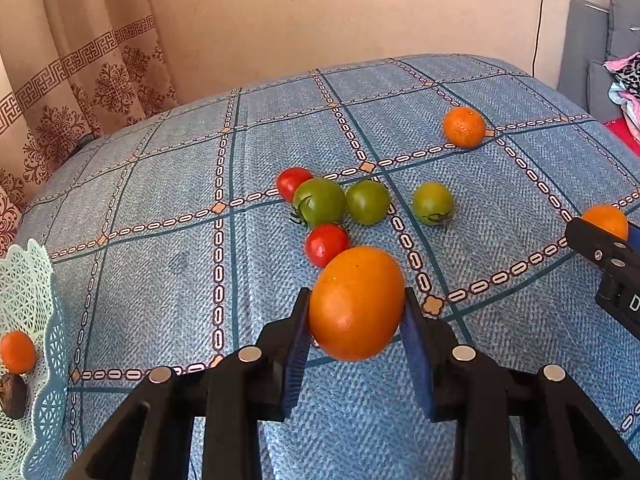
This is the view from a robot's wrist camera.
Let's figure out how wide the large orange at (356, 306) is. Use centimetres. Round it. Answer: About 3 centimetres
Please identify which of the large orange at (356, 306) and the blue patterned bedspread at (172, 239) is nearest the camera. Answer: The large orange
